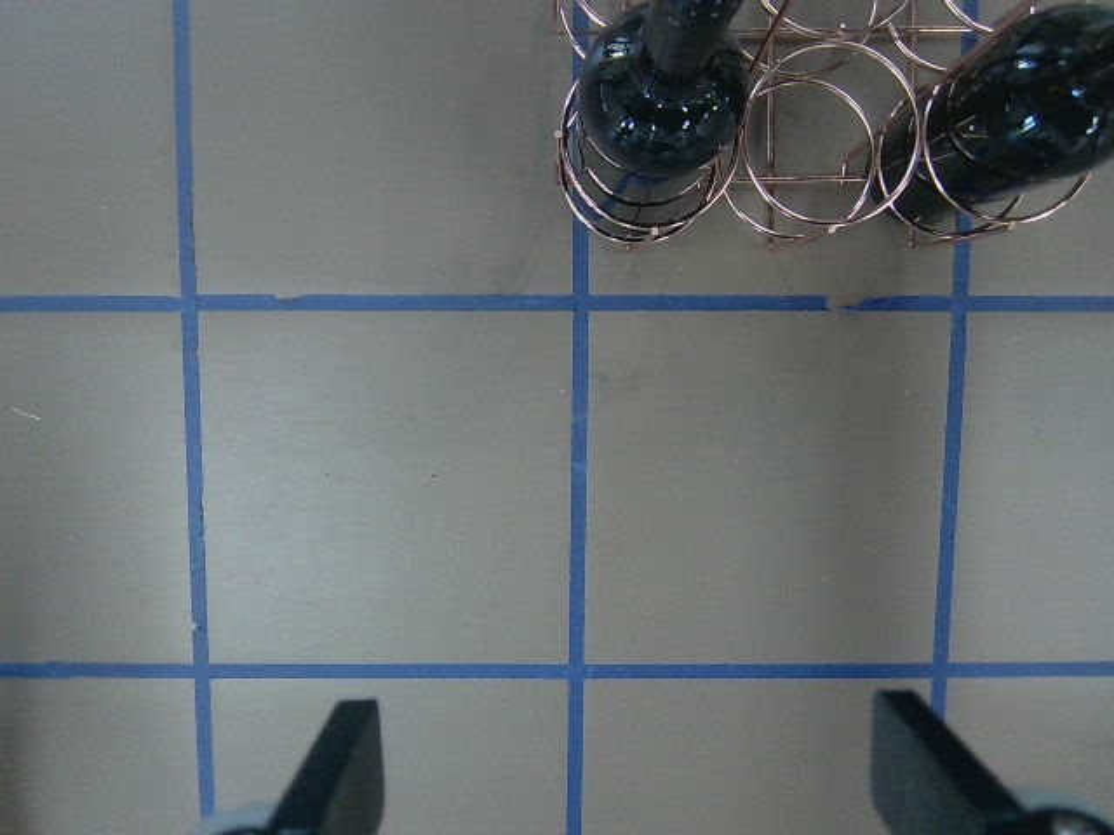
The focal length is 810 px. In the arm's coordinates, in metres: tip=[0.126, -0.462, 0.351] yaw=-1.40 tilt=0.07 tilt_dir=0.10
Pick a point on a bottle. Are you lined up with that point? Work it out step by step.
Bottle: pixel (664, 77)
Where the gripper would land: (578, 486)
Error right in the picture ≈ 0.031 m
Error up in the picture ≈ 0.182 m
Picture right, in the arm's axes = (cos(yaw), sin(yaw)) = (cos(-1.40), sin(-1.40)) = (0.170, -0.985)
Picture up, in the arm's axes = (-sin(yaw), cos(yaw)) = (0.985, 0.170)
Move = error right · picture right + error up · picture up = 0.031 · (0.170, -0.985) + 0.182 · (0.985, 0.170) = (0.185, 0.000) m
Target = tip + move = (0.126, -0.462) + (0.185, 0.000) = (0.311, -0.462) m
Length of the move = √(0.185² + 0.000²) = 0.185 m
Lined up (within 0.02 m)? 0.185 ≥ 0.02, so no
